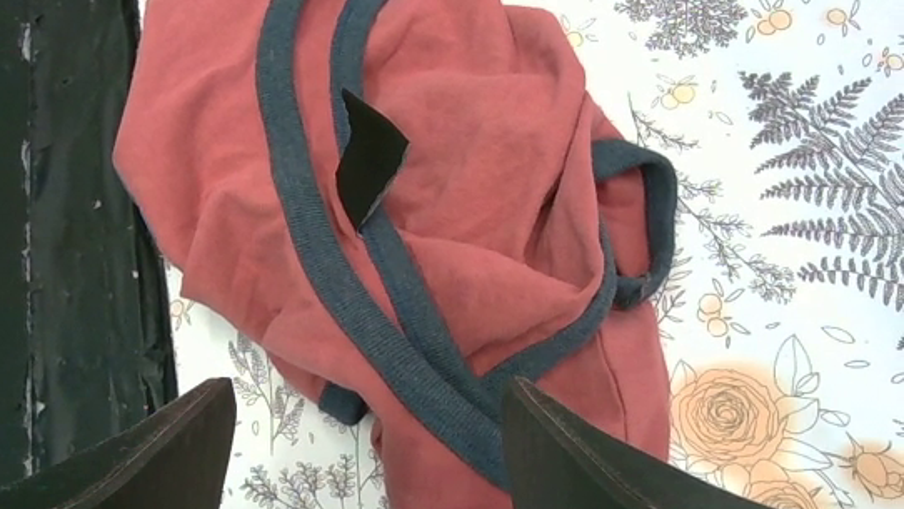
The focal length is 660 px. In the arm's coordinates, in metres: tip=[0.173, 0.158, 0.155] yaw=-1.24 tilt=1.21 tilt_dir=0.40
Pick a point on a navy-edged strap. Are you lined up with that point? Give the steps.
Navy-edged strap: pixel (431, 399)
Going straight down, the gripper lands at: (402, 434)
Offset right in the image ≈ 0.009 m
Offset up in the image ≈ 0.012 m
Image right, in the arm's axes = (cos(yaw), sin(yaw)) = (cos(-1.24), sin(-1.24)) = (0.325, -0.946)
Image up, in the arm's axes = (-sin(yaw), cos(yaw)) = (0.946, 0.325)
Move = offset right × image right + offset up × image up = 0.009 × (0.325, -0.946) + 0.012 × (0.946, 0.325) = (0.014, -0.005) m
Goal = tip + move = (0.173, 0.158) + (0.014, -0.005) = (0.187, 0.153) m
Distance to move = √(0.014² + (-0.005)²) = 0.015 m
Lined up (within 0.02 m)? 0.015 < 0.02, so yes
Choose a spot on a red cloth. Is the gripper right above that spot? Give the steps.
Red cloth: pixel (494, 202)
Going straight down, the gripper lands at: (402, 434)
Offset right in the image ≈ 0.033 m
Offset up in the image ≈ 0.086 m
Image right, in the arm's axes = (cos(yaw), sin(yaw)) = (cos(-1.24), sin(-1.24)) = (0.325, -0.946)
Image up, in the arm's axes = (-sin(yaw), cos(yaw)) = (0.946, 0.325)
Move = offset right × image right + offset up × image up = 0.033 × (0.325, -0.946) + 0.086 × (0.946, 0.325) = (0.092, -0.003) m
Goal = tip + move = (0.173, 0.158) + (0.092, -0.003) = (0.265, 0.155) m
Distance to move = √(0.092² + (-0.003)²) = 0.092 m
Lined up (within 0.02 m)? 0.092 ≥ 0.02, so no
